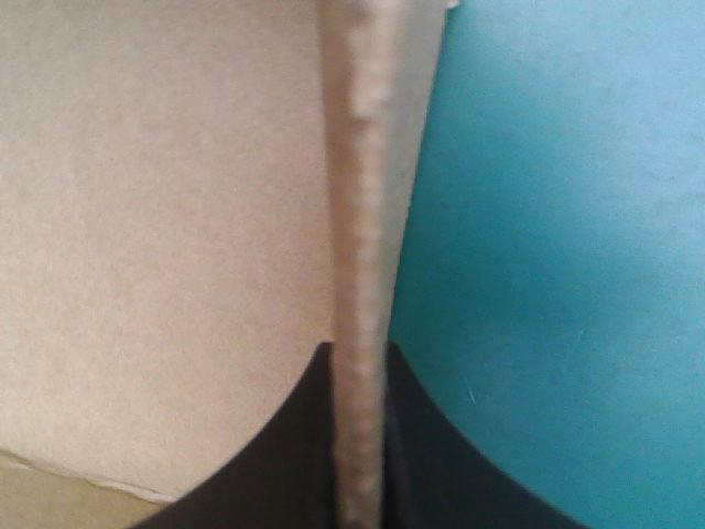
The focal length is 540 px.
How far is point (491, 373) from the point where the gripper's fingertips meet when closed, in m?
0.053

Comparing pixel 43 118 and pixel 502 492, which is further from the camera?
pixel 43 118

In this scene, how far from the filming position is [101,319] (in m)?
0.178

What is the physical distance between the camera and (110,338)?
179 mm

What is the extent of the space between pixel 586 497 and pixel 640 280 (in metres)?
0.067

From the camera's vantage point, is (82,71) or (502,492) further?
(82,71)

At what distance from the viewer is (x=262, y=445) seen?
79 mm

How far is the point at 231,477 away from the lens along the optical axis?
70mm

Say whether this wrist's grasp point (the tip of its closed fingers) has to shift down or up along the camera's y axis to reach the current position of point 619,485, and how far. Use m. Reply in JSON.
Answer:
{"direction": "down", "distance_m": 0.037}

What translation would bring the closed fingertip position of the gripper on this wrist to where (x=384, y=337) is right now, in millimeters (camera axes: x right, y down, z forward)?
(9, -3, 40)

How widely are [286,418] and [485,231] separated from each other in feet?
0.272

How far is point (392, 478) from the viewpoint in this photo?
0.072 m

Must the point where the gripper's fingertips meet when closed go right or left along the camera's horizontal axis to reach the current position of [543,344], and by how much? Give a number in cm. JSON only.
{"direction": "right", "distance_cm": 5.2}

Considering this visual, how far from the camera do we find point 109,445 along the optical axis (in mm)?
189

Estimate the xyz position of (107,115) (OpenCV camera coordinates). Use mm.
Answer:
(-71, -36, 161)

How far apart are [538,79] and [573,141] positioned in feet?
0.058

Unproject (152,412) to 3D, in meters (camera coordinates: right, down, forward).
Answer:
(-0.066, 0.057, 0.181)

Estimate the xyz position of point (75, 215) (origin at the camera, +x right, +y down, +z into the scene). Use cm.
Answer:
(-8.6, -0.7, 17.2)

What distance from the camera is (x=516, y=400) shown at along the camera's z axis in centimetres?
15.7

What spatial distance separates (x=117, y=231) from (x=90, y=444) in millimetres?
79

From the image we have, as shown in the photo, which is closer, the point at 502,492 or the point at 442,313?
the point at 502,492

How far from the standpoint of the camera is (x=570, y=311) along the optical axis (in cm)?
14.6

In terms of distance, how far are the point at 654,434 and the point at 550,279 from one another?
0.167 ft

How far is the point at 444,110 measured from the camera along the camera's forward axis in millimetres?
143

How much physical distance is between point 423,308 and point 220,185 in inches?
2.71
